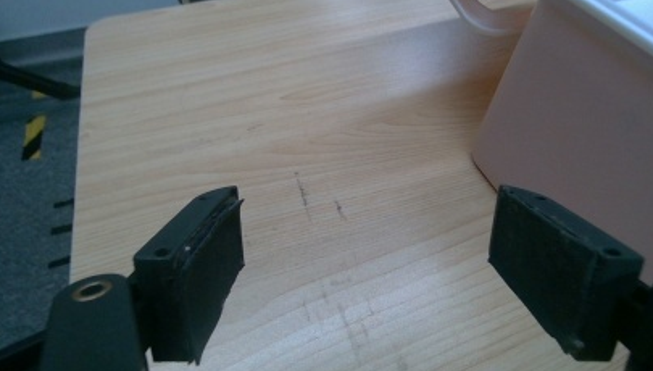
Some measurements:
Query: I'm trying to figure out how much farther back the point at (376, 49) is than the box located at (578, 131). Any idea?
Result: 6.6 inches
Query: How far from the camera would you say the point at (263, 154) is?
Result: 10.4 inches
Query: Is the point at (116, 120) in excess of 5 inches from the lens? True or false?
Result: True
